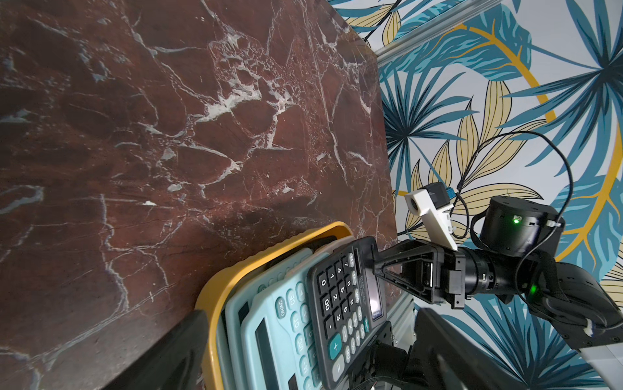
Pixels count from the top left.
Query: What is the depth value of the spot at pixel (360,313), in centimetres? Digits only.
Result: 27.0
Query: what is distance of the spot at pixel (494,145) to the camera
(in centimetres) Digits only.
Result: 57.7
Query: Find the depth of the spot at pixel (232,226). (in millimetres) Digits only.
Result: 266
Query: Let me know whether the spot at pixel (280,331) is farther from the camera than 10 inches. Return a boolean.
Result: false
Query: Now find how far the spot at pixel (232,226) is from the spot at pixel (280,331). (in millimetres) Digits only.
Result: 124
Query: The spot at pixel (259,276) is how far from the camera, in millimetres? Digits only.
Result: 225
